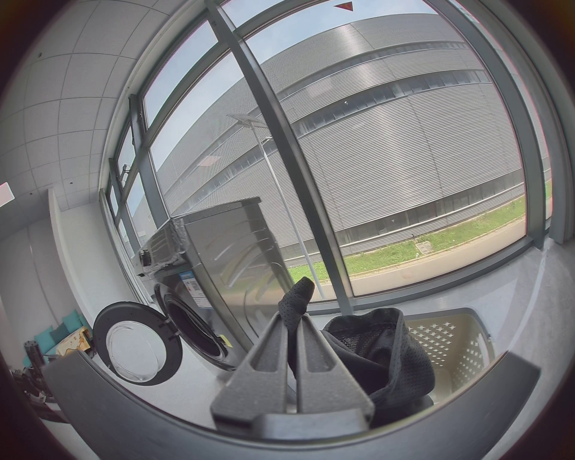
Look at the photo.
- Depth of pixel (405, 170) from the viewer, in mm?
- I'd say 589 millimeters.
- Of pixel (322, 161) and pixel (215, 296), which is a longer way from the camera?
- Pixel (322, 161), by depth.
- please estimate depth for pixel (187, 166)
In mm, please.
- 1124 millimeters or so.
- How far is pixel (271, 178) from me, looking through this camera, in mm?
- It's about 863 millimeters away.
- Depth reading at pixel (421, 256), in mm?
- Around 692 millimeters.
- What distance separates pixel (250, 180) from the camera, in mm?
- Pixel (250, 180) sits about 919 millimeters away.
